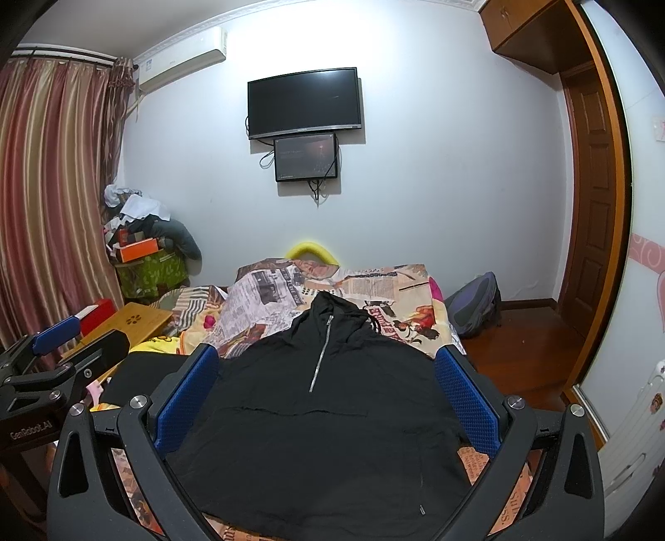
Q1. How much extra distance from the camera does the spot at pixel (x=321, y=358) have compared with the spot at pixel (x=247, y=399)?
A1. 8.0 cm

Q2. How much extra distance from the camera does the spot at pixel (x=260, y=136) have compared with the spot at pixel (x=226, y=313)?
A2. 61.8 cm

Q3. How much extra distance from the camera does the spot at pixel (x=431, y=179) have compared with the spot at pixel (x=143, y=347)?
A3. 87.1 cm

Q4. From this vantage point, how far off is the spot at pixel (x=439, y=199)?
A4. 147.6 cm

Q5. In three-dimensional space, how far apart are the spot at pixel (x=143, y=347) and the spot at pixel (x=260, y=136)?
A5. 137.0 cm

